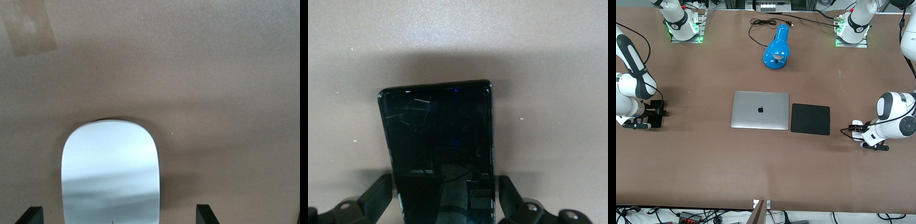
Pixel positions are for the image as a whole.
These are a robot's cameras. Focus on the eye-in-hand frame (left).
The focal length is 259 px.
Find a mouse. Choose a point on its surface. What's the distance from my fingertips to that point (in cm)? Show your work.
Where the fingertips would meet: at (121, 210), depth: about 16.4 cm
Mouse: at (112, 193), depth: about 15.7 cm
Forward = object depth - fingertip depth = 15.7 - 16.4 = -0.7 cm
Right of the fingertips: about -0.5 cm
Down from the fingertips: about -1.3 cm
Distance = sqrt(forward^2 + right^2 + down^2) = sqrt((-0.7)^2 + (-0.5)^2 + (-1.3)^2) = 1.6 cm
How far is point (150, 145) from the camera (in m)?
0.156
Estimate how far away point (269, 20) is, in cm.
15.2
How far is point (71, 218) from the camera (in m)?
0.158
